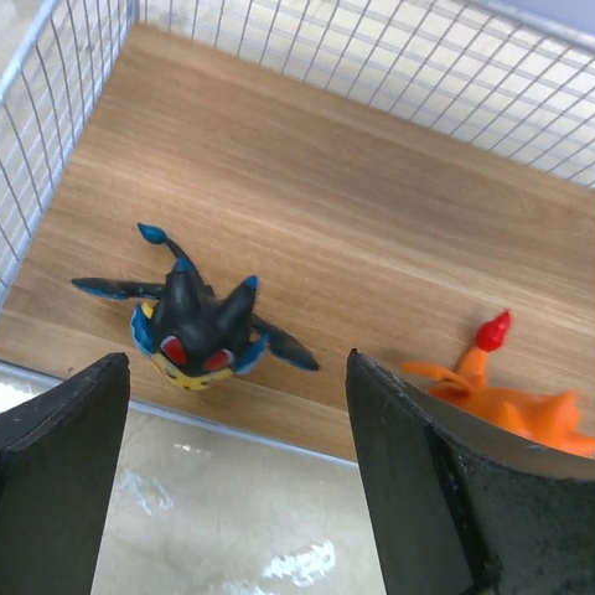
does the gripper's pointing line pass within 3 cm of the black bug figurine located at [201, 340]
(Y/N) Y.
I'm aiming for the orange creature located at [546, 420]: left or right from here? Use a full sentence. Measured against the claw, the orange creature located at [546, 420] lies right.
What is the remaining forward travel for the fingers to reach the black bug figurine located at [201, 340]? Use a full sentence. The approach depth from the fingertips to the black bug figurine located at [201, 340] is about 0.8 cm.
